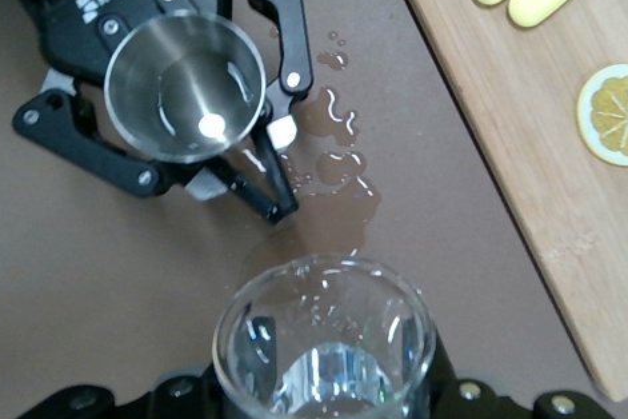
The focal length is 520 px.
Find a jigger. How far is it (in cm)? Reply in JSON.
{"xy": [188, 88], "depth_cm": 17.7}
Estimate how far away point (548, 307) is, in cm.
31.0
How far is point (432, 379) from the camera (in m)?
0.123
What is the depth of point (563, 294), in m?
0.294
